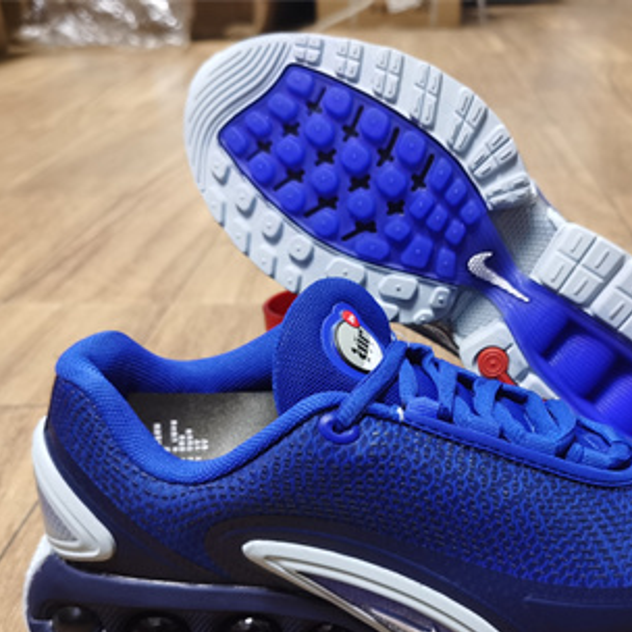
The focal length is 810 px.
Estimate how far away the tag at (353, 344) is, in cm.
26.9
